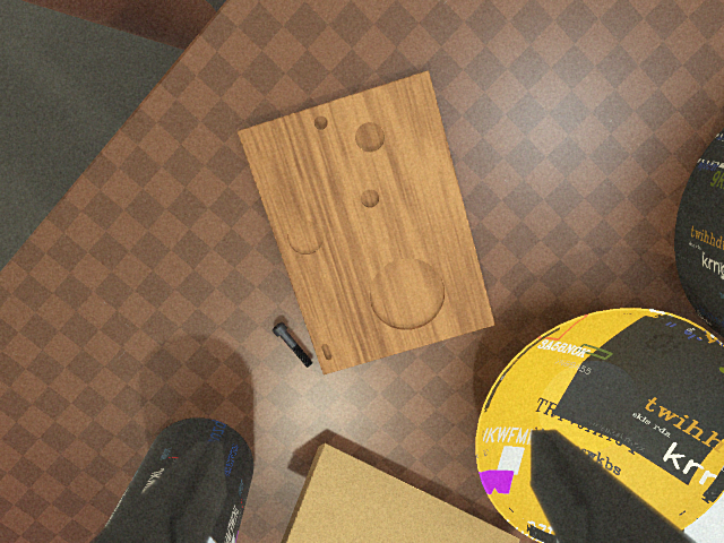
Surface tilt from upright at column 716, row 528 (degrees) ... 90°
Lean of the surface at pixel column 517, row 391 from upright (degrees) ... 54°
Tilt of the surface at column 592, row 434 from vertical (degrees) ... 90°
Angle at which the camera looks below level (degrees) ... 74°
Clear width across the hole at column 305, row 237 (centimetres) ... 2 centimetres
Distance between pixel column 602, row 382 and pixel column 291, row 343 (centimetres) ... 22 centimetres
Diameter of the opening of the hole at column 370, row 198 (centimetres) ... 1 centimetre
